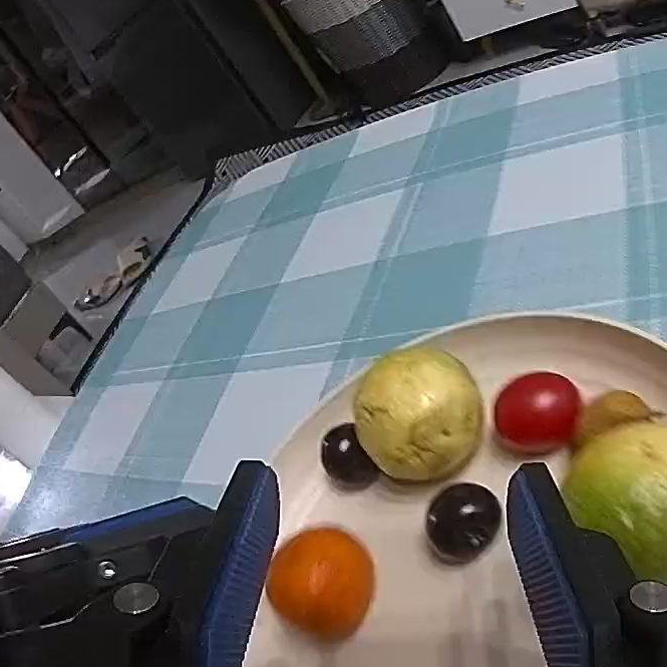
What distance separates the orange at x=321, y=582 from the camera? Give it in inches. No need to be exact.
7

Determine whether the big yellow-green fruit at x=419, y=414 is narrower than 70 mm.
yep

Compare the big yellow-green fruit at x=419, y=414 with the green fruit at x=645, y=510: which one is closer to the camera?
green fruit

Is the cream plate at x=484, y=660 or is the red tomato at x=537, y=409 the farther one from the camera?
red tomato

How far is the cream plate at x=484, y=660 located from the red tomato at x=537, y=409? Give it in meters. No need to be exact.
0.09

